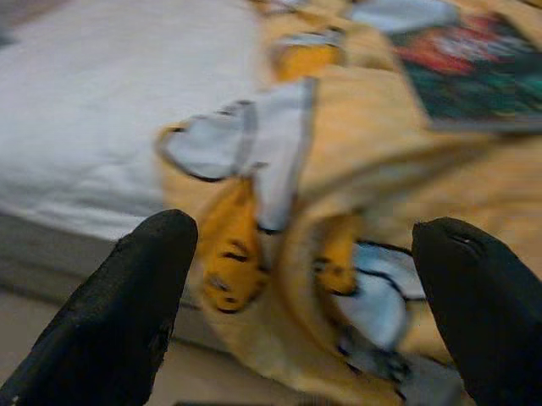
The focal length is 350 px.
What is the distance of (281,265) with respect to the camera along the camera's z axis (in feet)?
1.077

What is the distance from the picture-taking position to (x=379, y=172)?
0.928 ft

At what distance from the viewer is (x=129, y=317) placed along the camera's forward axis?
64 millimetres

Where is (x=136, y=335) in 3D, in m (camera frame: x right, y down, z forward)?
(-0.026, 0.025, 0.066)

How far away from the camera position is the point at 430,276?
0.301ft

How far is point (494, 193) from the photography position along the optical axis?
0.281 metres

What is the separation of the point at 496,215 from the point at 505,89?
0.408 feet

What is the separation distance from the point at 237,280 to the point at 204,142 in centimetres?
15.3

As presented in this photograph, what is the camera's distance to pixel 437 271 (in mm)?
88

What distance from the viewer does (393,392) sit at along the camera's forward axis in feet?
1.532

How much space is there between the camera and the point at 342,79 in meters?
0.328

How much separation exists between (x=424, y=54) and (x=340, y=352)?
0.353 metres

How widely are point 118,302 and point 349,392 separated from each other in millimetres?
487

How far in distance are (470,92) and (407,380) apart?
0.367m

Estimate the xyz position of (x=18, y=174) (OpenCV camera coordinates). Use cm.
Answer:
(-39.5, -4.6, 53.3)

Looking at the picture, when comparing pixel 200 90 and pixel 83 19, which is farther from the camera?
pixel 83 19

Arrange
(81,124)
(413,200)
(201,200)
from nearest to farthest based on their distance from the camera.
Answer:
(413,200), (201,200), (81,124)

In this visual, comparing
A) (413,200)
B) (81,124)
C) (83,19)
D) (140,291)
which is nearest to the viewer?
(140,291)

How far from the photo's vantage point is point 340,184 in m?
0.282

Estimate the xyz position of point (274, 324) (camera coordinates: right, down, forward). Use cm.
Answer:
(0.2, 14.1, 40.4)

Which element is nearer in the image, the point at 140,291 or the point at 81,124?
the point at 140,291

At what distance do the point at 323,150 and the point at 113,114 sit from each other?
378 millimetres

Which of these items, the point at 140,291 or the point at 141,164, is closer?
the point at 140,291
